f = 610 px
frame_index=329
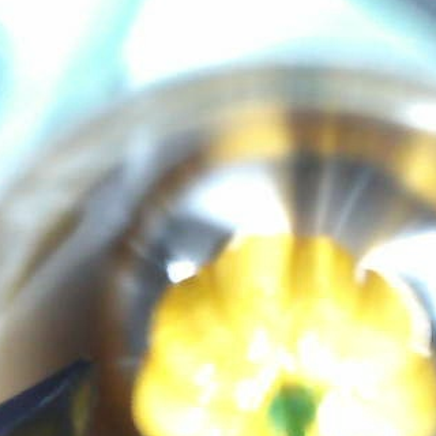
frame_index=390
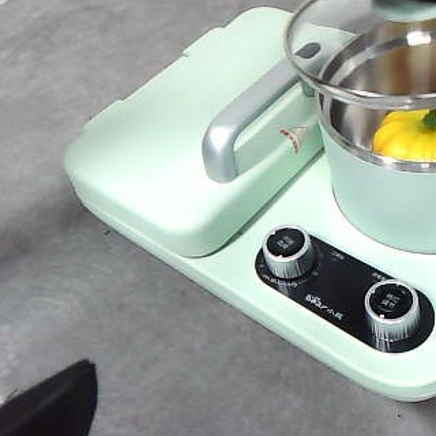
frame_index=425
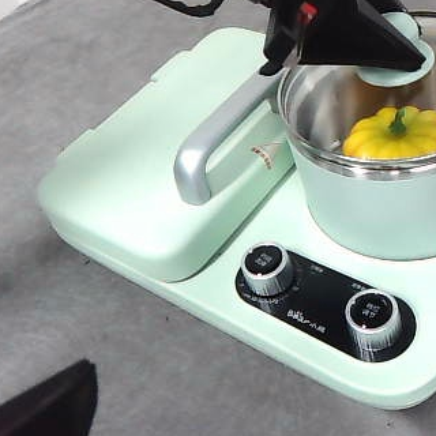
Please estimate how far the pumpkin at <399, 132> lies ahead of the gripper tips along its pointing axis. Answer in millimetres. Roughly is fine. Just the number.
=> 315
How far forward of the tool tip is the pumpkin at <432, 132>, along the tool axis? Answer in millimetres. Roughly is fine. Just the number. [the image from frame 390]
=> 306
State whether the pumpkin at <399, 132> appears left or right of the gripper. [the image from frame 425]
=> right
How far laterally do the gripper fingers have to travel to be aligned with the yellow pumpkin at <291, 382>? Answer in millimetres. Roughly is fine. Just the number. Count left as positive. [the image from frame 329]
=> +5
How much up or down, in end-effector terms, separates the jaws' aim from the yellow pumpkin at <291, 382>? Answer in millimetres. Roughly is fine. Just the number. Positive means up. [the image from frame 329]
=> -16
